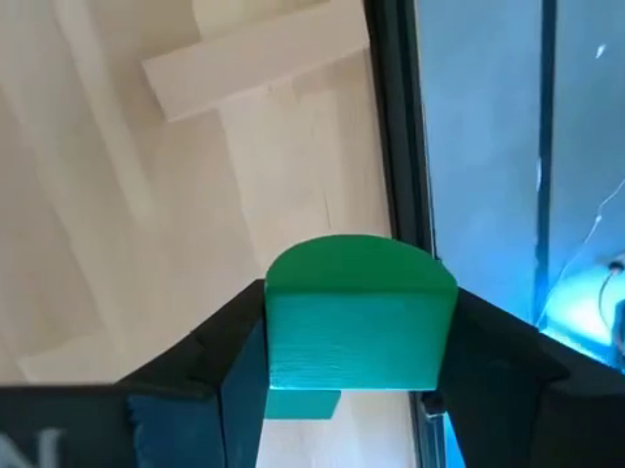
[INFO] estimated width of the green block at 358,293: 0.038 m
